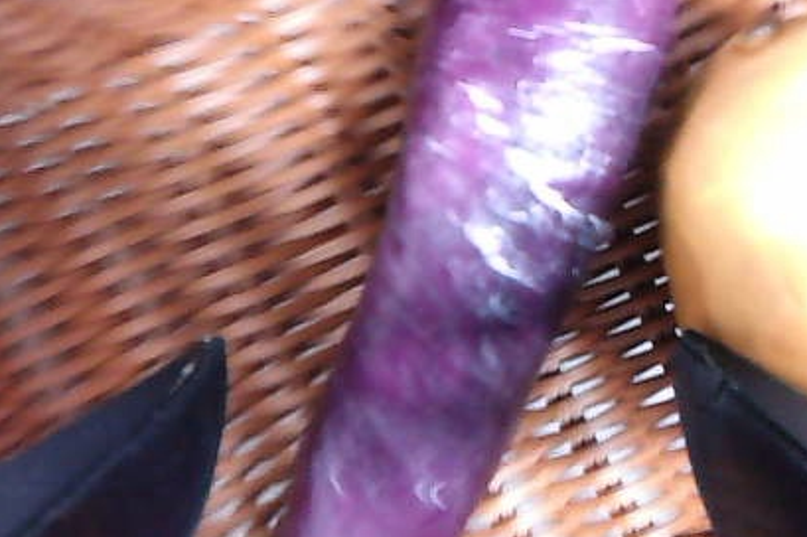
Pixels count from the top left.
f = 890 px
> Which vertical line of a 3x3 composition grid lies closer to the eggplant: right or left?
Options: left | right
right
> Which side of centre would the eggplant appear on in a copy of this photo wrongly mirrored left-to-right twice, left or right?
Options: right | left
right
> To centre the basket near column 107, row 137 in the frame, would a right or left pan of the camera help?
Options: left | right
left
